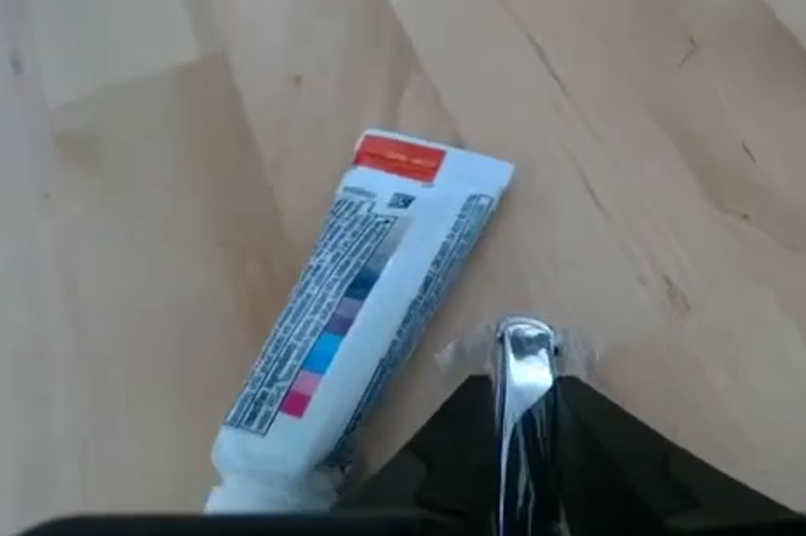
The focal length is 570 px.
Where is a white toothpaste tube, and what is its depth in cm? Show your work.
Pixel: (368, 301)
Edge pixels: (287, 303), (406, 360)
Size in pixels = sqrt((406 - 287)**2 + (360 - 303)**2) = 132 px
Physical size ~ 2.1 cm
Distance = focal length * physical size / size in pixels = 570 * 2.1 / 132 = 9.1 cm
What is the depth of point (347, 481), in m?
0.095
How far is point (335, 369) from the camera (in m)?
0.087
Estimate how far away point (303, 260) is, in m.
0.110
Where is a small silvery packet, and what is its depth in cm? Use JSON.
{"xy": [524, 361], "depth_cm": 9.7}
